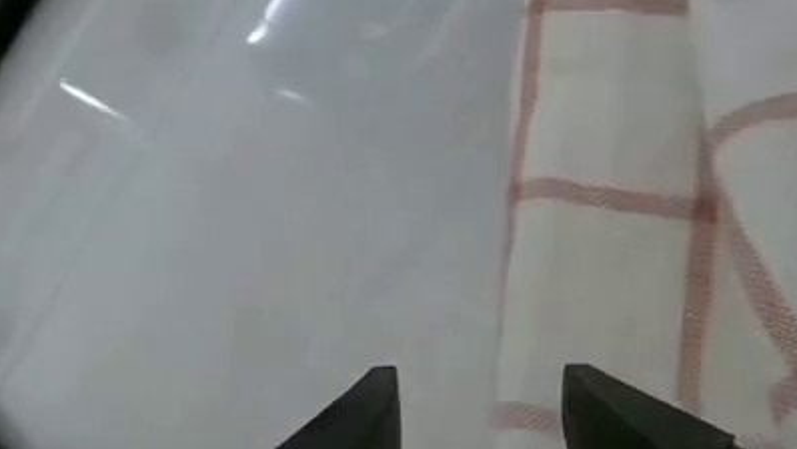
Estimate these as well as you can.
The planar move that aligns the end effector with the cloth @ 779,257 is 84 millimetres to the right and 5 millimetres up.
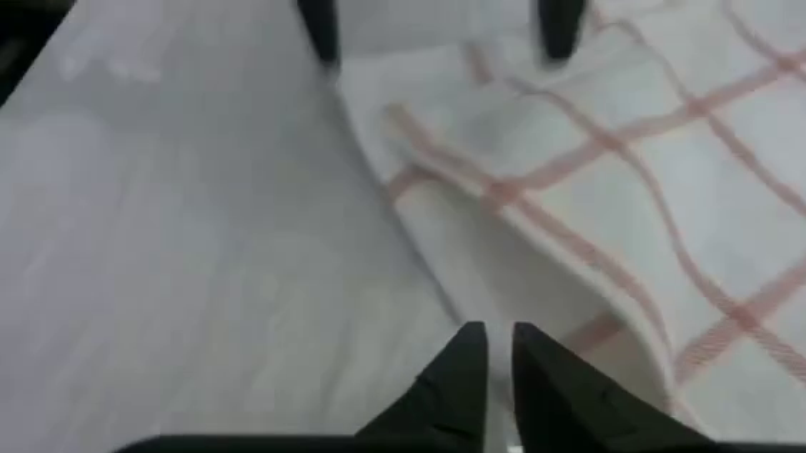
The planar move that aligns the end effector with the cloth @ 652,193 is 52 millimetres to the right and 23 millimetres up.
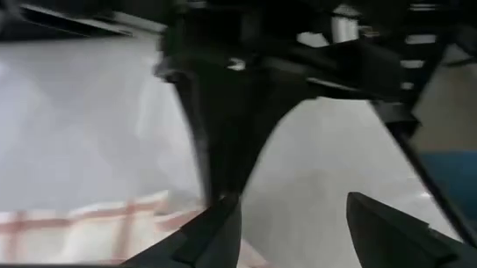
The planar move that aligns the end effector with the cloth @ 97,234 is 121 millimetres to the left and 51 millimetres down.
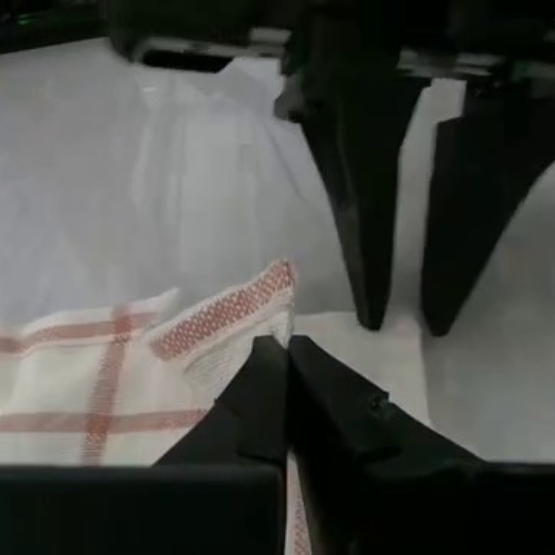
The planar move that aligns the end effector with the cloth @ 84,387 is 59 millimetres to the left and 31 millimetres down.
